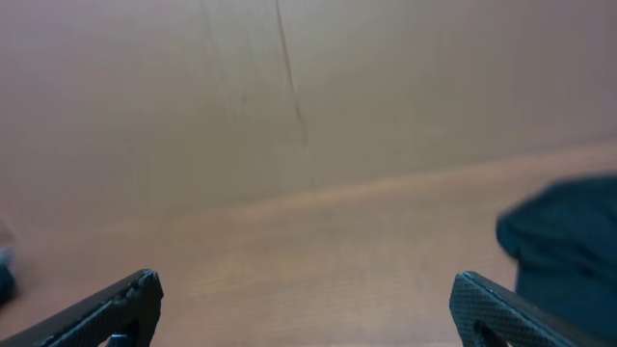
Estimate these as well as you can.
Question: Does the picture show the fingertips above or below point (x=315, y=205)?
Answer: below

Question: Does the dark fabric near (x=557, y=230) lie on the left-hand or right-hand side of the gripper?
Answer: right

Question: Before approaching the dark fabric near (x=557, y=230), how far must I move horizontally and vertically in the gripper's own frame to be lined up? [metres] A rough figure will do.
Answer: 0.30m to the right and 0.15m down

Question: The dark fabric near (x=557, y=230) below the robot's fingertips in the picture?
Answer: no

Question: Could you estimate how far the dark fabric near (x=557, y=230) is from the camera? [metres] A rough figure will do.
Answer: 0.37m

